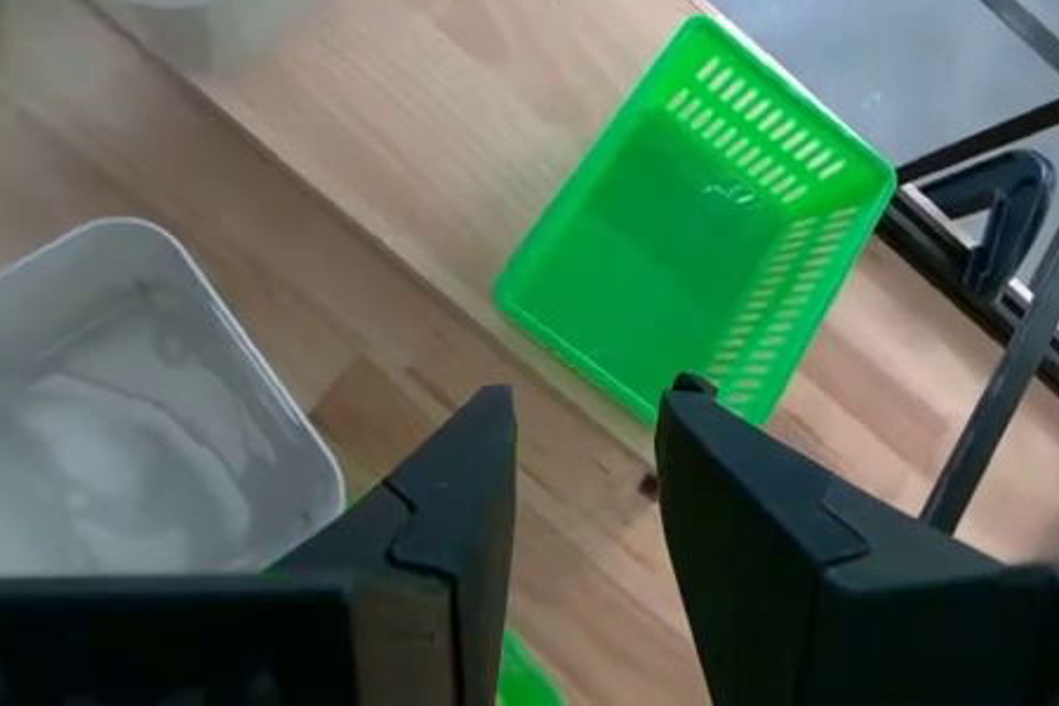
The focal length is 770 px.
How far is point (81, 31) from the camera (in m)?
0.36
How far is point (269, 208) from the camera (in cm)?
36.8
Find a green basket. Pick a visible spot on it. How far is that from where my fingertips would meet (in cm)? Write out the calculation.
Where the fingertips would meet: pixel (588, 415), depth ≈ 10.9 cm
Green basket: pixel (683, 260), depth ≈ 37.0 cm
Forward = object depth - fingertip depth = 37.0 - 10.9 = 26.1 cm
Right of the fingertips ≈ 7.1 cm
Down from the fingertips ≈ -3.1 cm
Total distance = sqrt(forward^2 + right^2 + down^2) = sqrt(26.1^2 + 7.1^2 + (-3.1)^2) = 27.2 cm
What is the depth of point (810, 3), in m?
1.60
